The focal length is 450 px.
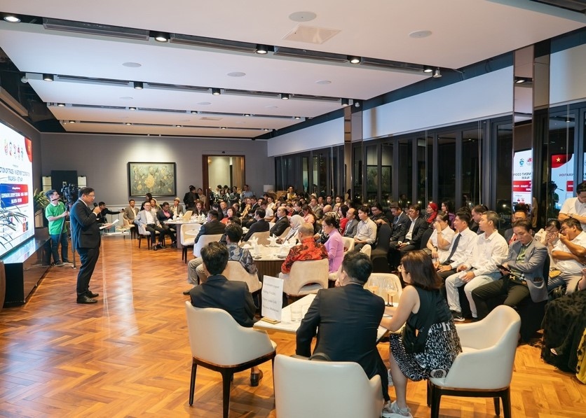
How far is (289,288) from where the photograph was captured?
5.02 metres

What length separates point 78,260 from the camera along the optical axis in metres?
9.93

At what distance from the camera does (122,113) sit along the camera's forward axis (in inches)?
461

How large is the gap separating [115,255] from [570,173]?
9450mm

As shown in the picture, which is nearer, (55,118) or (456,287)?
(456,287)

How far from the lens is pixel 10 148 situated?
759 centimetres

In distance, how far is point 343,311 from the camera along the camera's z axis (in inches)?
102

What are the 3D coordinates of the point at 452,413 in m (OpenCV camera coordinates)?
(1.17, 1.50, 3.28)

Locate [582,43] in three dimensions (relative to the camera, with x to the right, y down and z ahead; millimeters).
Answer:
(3964, -2263, 6113)

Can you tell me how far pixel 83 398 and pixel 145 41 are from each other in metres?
4.41

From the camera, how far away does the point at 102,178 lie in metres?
16.5

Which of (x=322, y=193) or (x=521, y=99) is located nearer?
(x=521, y=99)

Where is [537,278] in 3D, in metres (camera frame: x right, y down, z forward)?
(2.52, 0.71, 4.60)

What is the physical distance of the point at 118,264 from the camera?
950cm

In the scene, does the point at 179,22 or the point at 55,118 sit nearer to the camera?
the point at 179,22

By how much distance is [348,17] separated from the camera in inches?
202

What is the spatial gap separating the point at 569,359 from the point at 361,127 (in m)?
8.23

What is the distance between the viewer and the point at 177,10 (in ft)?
15.9

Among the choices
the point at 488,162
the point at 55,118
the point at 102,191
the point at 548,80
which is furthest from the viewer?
the point at 102,191

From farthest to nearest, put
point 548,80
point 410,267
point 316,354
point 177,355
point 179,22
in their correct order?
1. point 548,80
2. point 179,22
3. point 177,355
4. point 410,267
5. point 316,354

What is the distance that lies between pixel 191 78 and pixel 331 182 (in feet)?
22.0

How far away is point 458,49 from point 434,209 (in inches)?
137

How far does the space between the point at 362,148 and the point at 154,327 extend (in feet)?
26.1
